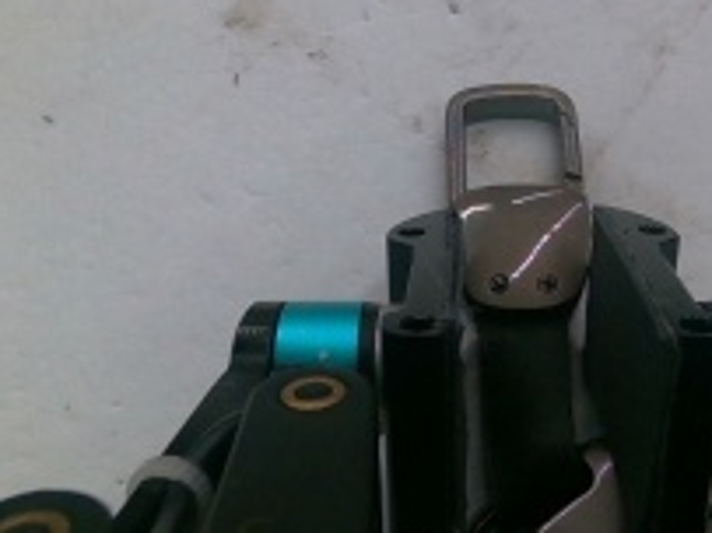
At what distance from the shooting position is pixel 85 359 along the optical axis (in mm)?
120

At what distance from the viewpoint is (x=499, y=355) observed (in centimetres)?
9.6

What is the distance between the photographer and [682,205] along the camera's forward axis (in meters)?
0.117

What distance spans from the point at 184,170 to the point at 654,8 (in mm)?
90

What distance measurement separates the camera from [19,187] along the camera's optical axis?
0.448 feet

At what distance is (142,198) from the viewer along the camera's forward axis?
0.132 metres

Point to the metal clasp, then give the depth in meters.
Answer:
(517,226), 0.100 meters

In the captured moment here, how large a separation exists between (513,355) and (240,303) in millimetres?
45

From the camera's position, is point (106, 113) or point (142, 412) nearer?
point (142, 412)

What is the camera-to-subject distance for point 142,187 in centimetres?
13.3

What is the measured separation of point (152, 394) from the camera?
116 mm

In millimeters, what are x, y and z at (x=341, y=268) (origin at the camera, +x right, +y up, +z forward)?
(-2, 0, 121)

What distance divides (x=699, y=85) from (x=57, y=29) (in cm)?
11.9

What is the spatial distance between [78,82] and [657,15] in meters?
0.107

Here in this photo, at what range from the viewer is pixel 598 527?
0.257 ft

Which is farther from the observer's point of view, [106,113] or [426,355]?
[106,113]

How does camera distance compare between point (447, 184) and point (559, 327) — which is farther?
point (447, 184)

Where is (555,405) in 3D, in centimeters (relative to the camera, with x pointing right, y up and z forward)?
(2.5, -1.7, 9.3)
